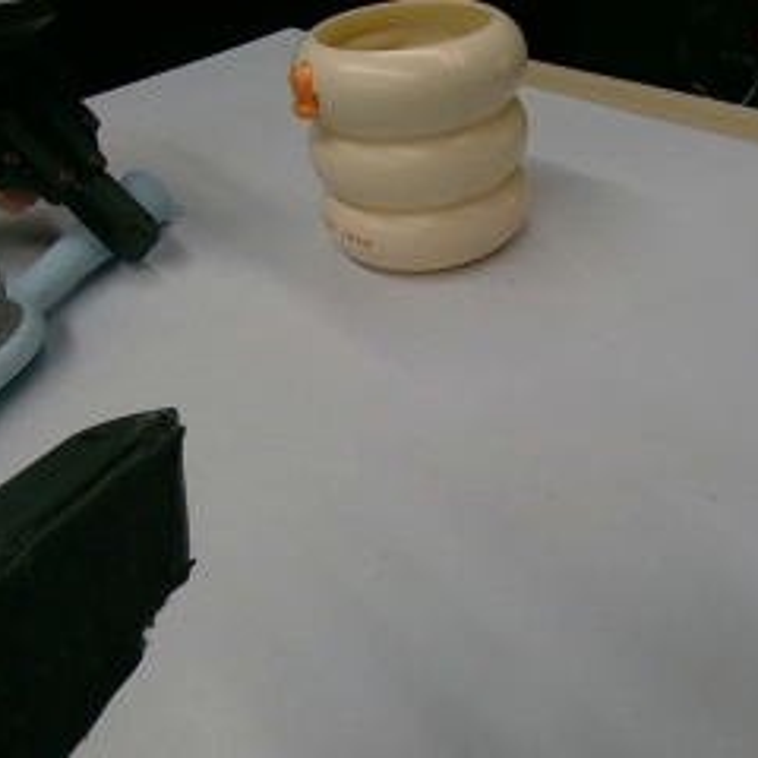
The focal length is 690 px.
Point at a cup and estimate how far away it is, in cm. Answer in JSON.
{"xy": [409, 71], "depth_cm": 26.4}
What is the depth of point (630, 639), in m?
0.185
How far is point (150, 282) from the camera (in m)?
0.345
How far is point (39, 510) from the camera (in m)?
0.062
